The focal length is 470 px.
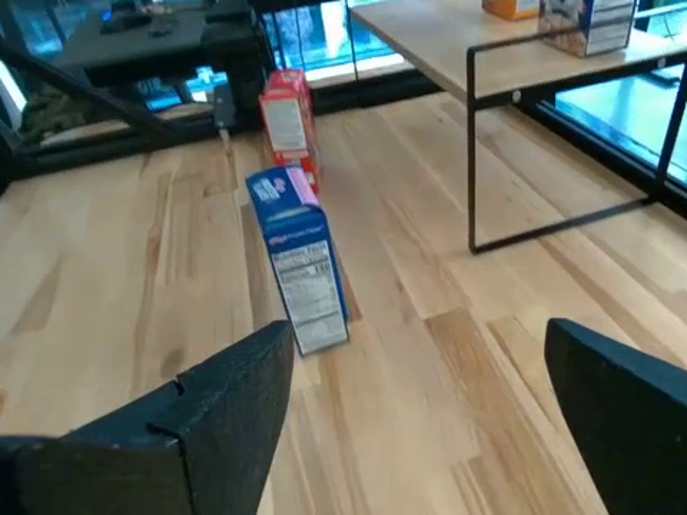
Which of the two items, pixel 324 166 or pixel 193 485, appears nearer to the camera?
pixel 193 485

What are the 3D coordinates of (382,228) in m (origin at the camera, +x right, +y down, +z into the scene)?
(0.042, -0.030, 0.477)

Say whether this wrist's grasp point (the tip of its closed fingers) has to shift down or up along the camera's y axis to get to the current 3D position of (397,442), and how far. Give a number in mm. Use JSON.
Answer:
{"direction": "down", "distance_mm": 99}

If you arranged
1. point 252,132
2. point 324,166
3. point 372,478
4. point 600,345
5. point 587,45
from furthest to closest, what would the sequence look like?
point 252,132 > point 324,166 > point 587,45 > point 372,478 > point 600,345

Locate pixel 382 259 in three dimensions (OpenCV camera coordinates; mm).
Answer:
(38, 2, 437)

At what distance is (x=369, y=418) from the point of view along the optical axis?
310mm

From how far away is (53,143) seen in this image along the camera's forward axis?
746 mm

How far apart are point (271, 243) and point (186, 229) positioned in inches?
10.70

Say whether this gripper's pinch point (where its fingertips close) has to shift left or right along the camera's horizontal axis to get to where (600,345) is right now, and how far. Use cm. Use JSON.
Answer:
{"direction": "right", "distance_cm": 2.9}

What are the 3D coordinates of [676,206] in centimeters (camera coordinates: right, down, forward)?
(32.2, -4.9, 42.1)

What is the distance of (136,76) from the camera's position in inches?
39.37

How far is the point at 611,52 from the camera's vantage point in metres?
0.36

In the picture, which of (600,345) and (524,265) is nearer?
(600,345)

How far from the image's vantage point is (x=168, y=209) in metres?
0.57

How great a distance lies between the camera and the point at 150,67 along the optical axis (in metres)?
1.00

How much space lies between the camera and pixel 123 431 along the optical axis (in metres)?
0.06

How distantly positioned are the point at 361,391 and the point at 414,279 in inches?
4.78

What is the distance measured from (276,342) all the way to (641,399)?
0.214 feet

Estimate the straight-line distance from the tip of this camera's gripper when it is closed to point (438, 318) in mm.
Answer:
269

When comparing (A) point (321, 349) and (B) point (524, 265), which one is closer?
(A) point (321, 349)

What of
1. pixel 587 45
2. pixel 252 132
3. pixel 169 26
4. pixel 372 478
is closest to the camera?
pixel 372 478

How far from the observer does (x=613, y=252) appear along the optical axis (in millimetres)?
394

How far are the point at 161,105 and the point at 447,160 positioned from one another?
1.825 ft

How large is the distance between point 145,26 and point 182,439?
50.81 inches

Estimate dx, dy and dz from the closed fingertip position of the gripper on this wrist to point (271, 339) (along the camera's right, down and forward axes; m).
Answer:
(-0.034, -0.002, -0.013)

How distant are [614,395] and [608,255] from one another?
0.37m

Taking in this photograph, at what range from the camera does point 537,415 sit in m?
0.29
